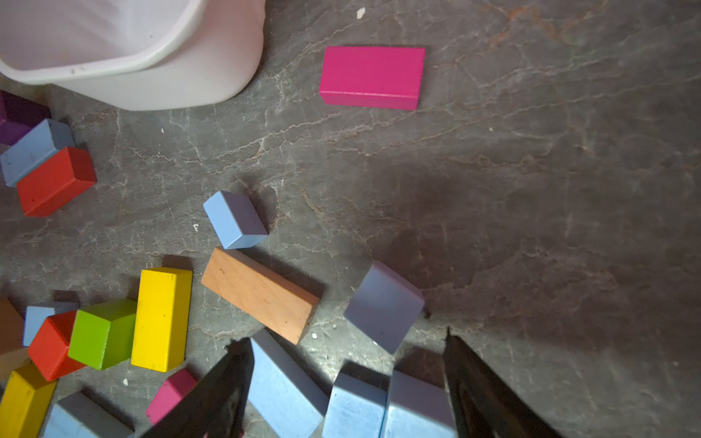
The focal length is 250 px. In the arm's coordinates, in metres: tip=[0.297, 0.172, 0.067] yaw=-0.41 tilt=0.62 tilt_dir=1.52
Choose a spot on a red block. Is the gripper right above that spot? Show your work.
Red block: at (64, 177)
Where the gripper would land: (360, 330)
Offset right in the picture ≈ -0.239 m
Offset up in the picture ≈ 0.086 m
Picture right, in the arm's axes = (cos(yaw), sin(yaw)) = (cos(-0.41), sin(-0.41)) = (0.917, -0.399)
Picture up, in the arm's axes = (-sin(yaw), cos(yaw)) = (0.399, 0.917)
Move = offset right × picture right + offset up × picture up = -0.239 × (0.917, -0.399) + 0.086 × (0.399, 0.917) = (-0.185, 0.174) m
Target = tip + move = (0.297, 0.172) + (-0.185, 0.174) = (0.112, 0.346) m
Distance to move = √((-0.185)² + 0.174²) = 0.254 m
Lined up (within 0.02 m)? 0.254 ≥ 0.02, so no
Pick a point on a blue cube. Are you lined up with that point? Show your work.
Blue cube: at (234, 219)
Where the gripper would land: (360, 330)
Offset right in the picture ≈ -0.074 m
Offset up in the picture ≈ 0.052 m
Picture right, in the arm's axes = (cos(yaw), sin(yaw)) = (cos(-0.41), sin(-0.41)) = (0.917, -0.399)
Picture up, in the arm's axes = (-sin(yaw), cos(yaw)) = (0.399, 0.917)
Move = offset right × picture right + offset up × picture up = -0.074 × (0.917, -0.399) + 0.052 × (0.399, 0.917) = (-0.047, 0.077) m
Target = tip + move = (0.297, 0.172) + (-0.047, 0.077) = (0.250, 0.249) m
Distance to move = √((-0.047)² + 0.077²) = 0.090 m
Lined up (within 0.02 m)? 0.090 ≥ 0.02, so no
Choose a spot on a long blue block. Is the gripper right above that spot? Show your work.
Long blue block: at (359, 400)
Where the gripper would land: (360, 330)
Offset right in the picture ≈ -0.004 m
Offset up in the picture ≈ -0.039 m
Picture right, in the arm's axes = (cos(yaw), sin(yaw)) = (cos(-0.41), sin(-0.41)) = (0.917, -0.399)
Picture up, in the arm's axes = (-sin(yaw), cos(yaw)) = (0.399, 0.917)
Move = offset right × picture right + offset up × picture up = -0.004 × (0.917, -0.399) + (-0.039) × (0.399, 0.917) = (-0.019, -0.034) m
Target = tip + move = (0.297, 0.172) + (-0.019, -0.034) = (0.278, 0.138) m
Distance to move = √((-0.019)² + (-0.034)²) = 0.039 m
Lined up (within 0.02 m)? 0.039 ≥ 0.02, so no
